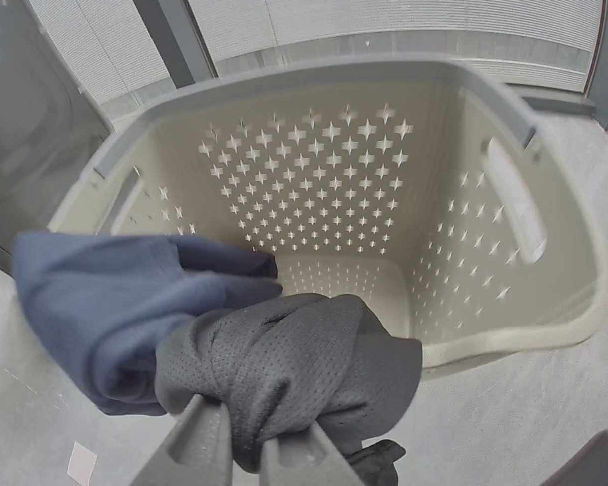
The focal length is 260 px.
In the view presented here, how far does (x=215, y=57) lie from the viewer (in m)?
0.69

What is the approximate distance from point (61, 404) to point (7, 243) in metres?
0.40

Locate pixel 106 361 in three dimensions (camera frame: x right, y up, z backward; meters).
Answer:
(-0.088, -0.058, -0.092)

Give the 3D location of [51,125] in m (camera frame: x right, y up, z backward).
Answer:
(-0.448, 0.217, -0.302)

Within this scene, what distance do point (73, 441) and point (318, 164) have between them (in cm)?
70.3

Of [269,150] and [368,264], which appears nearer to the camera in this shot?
[269,150]

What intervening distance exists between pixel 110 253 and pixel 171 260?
0.05 m

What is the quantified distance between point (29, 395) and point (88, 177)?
676mm

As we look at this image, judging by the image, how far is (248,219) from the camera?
430 millimetres

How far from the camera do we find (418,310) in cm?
39.7

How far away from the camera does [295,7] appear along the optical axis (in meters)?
0.58

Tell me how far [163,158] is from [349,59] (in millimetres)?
244

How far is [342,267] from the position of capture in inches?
19.41

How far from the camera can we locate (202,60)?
64.1 centimetres

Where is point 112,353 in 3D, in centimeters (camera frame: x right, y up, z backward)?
(-8.5, -5.4, -9.4)

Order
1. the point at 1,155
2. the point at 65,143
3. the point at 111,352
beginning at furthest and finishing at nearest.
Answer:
the point at 65,143 > the point at 1,155 > the point at 111,352

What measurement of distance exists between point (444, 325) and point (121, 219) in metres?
0.39

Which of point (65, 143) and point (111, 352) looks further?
point (65, 143)

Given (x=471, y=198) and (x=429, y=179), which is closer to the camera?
(x=471, y=198)

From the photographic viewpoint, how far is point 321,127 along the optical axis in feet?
0.93

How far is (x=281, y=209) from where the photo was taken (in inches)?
16.03

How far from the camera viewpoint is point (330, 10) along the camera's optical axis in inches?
23.42

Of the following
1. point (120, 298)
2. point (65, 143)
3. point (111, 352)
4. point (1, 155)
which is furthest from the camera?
point (65, 143)
